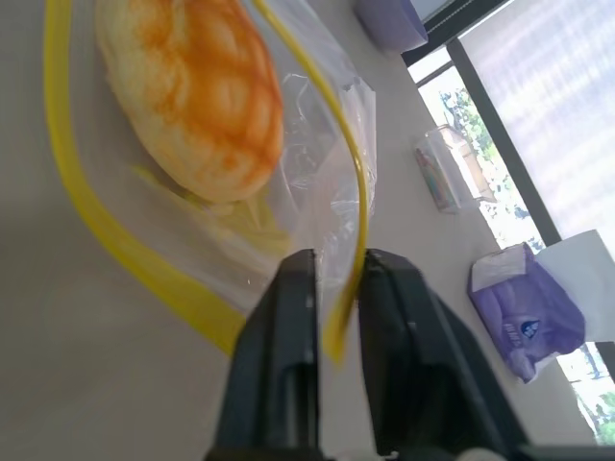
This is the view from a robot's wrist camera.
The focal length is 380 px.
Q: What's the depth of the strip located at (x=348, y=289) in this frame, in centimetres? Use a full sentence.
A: The camera sees the strip located at (x=348, y=289) at a depth of 9.5 centimetres.
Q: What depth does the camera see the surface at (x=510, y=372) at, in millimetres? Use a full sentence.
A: The z-distance from the camera to the surface at (x=510, y=372) is 390 millimetres.
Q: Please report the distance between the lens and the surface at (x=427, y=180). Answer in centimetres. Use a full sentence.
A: The range from the camera to the surface at (x=427, y=180) is 44.0 centimetres.
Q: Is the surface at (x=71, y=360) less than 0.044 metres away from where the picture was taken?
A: no
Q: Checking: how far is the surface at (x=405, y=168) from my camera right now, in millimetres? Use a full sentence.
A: The distance from the camera to the surface at (x=405, y=168) is 402 millimetres.
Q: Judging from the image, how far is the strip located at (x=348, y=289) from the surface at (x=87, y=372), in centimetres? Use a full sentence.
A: In the real scene, the strip located at (x=348, y=289) and the surface at (x=87, y=372) are separated by 7.5 centimetres, point to point.
